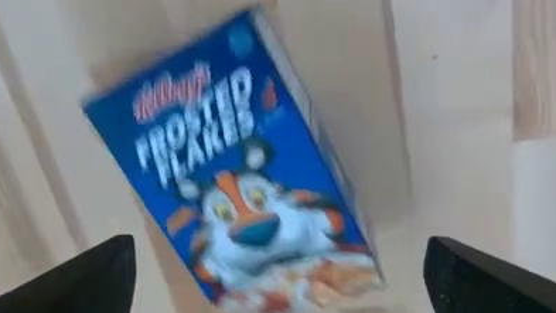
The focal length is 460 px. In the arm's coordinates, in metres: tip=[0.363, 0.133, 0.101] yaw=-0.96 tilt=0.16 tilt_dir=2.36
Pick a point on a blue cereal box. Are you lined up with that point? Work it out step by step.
Blue cereal box: at (238, 163)
Where the gripper would land: (293, 172)
Error right in the image: about -0.019 m
Error up in the image: about 0.002 m
Image right, in the arm's axes = (cos(yaw), sin(yaw)) = (cos(-0.96), sin(-0.96)) = (0.574, -0.819)
Image up, in the arm's axes = (-sin(yaw), cos(yaw)) = (0.819, 0.574)
Move = error right * image right + error up * image up = -0.019 * (0.574, -0.819) + 0.002 * (0.819, 0.574) = (-0.009, 0.017) m
New position = tip + move = (0.363, 0.133) + (-0.009, 0.017) = (0.354, 0.150) m
Distance to move = sqrt((-0.009)^2 + 0.017^2) = 0.019 m
Lined up (within 0.02 m)? 0.019 < 0.02, so yes
